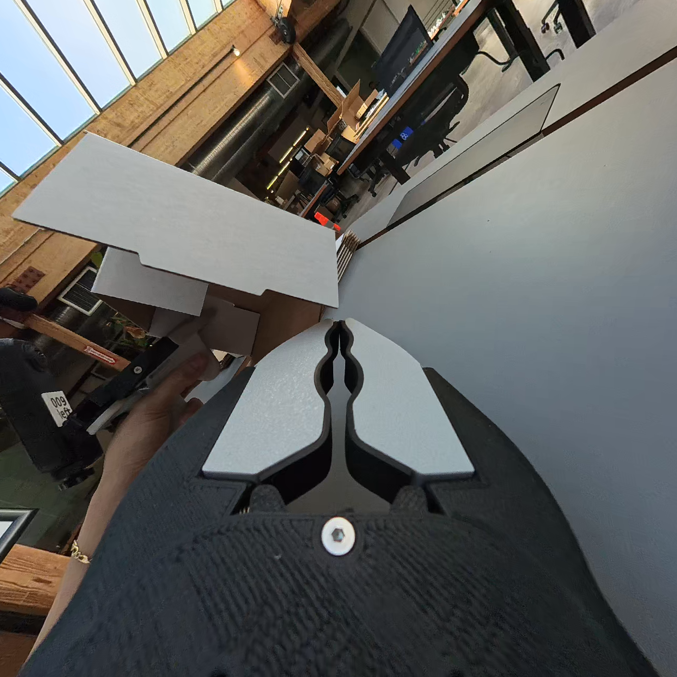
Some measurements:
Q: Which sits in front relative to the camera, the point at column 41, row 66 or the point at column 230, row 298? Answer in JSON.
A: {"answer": "point at column 230, row 298"}
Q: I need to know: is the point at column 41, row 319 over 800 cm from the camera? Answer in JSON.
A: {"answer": false}
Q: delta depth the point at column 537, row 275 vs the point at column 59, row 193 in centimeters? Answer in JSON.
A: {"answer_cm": 9.6}
